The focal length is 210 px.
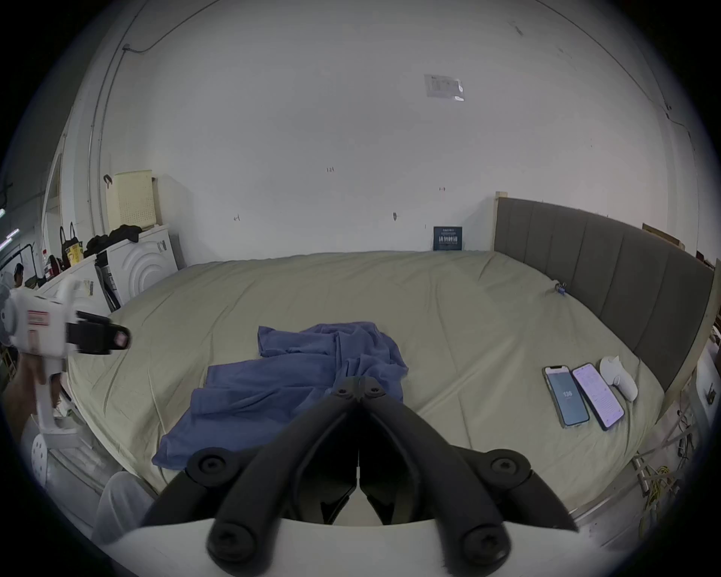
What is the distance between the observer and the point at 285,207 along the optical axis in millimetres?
1149

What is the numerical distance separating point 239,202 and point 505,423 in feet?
5.069

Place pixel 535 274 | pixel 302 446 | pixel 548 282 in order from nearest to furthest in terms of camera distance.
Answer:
1. pixel 302 446
2. pixel 548 282
3. pixel 535 274

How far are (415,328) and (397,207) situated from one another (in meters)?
0.840

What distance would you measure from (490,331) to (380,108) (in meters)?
1.185

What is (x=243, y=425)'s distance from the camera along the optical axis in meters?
0.253

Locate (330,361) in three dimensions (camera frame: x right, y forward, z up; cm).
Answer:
(-5.5, 36.9, -13.1)

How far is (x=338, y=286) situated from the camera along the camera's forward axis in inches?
28.62

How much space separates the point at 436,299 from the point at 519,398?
368mm

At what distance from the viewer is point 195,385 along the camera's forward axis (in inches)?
12.91

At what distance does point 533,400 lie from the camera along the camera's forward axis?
0.850 ft

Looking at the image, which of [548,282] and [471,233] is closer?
[548,282]

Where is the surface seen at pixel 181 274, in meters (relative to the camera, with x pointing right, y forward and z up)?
(-1.120, 1.028, 0.090)

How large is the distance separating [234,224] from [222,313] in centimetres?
88.2

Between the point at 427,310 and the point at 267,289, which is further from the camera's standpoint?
the point at 267,289

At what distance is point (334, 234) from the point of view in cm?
120.4

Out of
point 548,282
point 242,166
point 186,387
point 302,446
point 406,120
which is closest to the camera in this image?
point 302,446

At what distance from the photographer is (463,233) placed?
1145 mm

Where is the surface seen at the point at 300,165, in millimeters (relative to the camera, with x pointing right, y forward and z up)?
(-338, 1047, 694)

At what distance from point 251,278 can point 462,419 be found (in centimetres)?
91.5

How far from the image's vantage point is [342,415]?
0.076 metres

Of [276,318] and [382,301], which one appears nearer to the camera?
[276,318]

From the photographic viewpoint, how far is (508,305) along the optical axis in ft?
1.675
